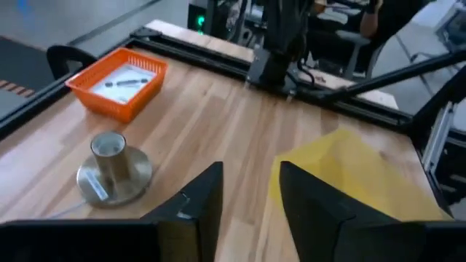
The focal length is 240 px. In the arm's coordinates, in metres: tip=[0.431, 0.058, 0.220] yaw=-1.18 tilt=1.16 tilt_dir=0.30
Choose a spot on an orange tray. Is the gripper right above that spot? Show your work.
Orange tray: at (81, 83)
Going straight down, the gripper lands: below the image
Gap right in the image ~ -0.249 m
Gap up in the image ~ 0.292 m
Image right, in the arm's axes = (cos(yaw), sin(yaw)) = (cos(-1.18), sin(-1.18)) = (0.381, -0.925)
Image up, in the arm's axes = (-sin(yaw), cos(yaw)) = (0.925, 0.381)
Move = gap right * image right + gap up * image up = -0.249 * (0.381, -0.925) + 0.292 * (0.925, 0.381) = (0.175, 0.342) m
New position = tip + move = (0.431, 0.058) + (0.175, 0.342) = (0.606, 0.400) m
Length of the move = sqrt(0.175**2 + 0.342**2) = 0.384 m
Lined up (within 0.02 m)? 0.384 >= 0.02, so no
